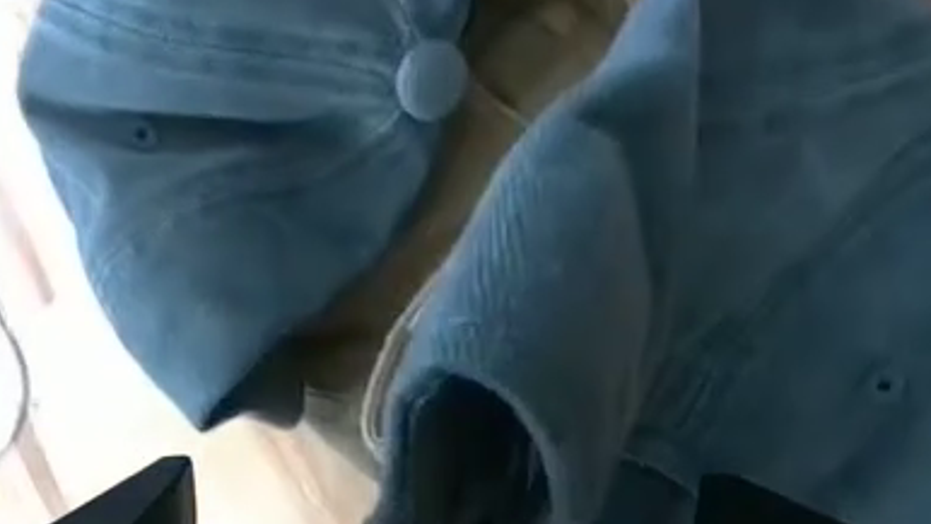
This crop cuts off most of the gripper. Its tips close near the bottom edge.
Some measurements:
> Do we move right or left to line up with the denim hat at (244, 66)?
left
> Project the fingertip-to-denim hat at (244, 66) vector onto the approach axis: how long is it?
approx. 4 in
